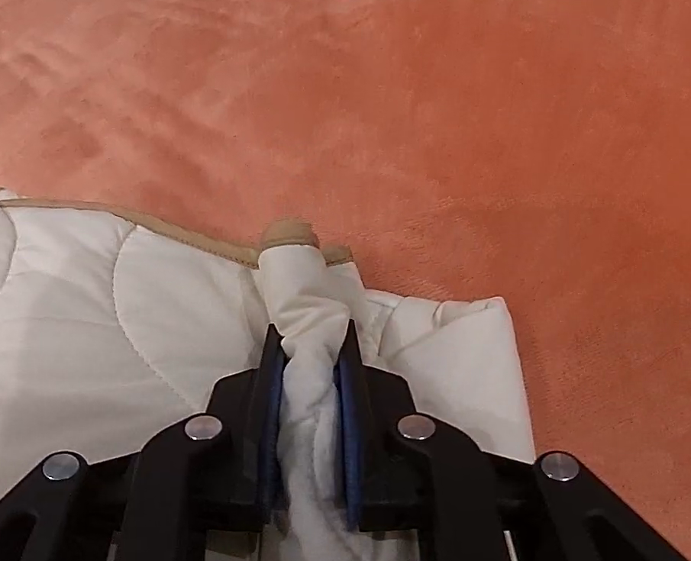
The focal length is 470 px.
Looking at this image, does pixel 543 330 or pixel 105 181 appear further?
pixel 105 181

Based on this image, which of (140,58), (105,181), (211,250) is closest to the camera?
(211,250)

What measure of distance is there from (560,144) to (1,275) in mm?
231

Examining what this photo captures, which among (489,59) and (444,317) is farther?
(489,59)

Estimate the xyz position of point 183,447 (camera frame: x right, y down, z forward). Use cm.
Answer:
(-2.7, 2.9, 7.3)

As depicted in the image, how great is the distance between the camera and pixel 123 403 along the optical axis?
4.98 inches

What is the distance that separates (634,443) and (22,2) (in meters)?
0.556

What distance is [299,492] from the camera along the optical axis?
93 millimetres

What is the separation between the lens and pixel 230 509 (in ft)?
0.222

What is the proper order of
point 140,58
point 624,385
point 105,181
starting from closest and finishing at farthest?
1. point 624,385
2. point 105,181
3. point 140,58

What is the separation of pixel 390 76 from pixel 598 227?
11.2 cm

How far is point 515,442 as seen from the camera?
0.113 m

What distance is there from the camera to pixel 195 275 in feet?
0.490

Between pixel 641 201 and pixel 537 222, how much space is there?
0.156 feet

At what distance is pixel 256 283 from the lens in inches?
5.72

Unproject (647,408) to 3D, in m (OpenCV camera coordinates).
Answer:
(0.090, 0.041, 0.117)

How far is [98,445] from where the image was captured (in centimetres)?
12.0

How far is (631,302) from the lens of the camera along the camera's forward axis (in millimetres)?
134

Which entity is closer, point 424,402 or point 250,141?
point 424,402

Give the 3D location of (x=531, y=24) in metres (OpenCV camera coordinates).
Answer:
(0.104, -0.134, 0.212)

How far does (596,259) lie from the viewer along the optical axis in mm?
143

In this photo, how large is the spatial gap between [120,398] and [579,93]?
0.218m
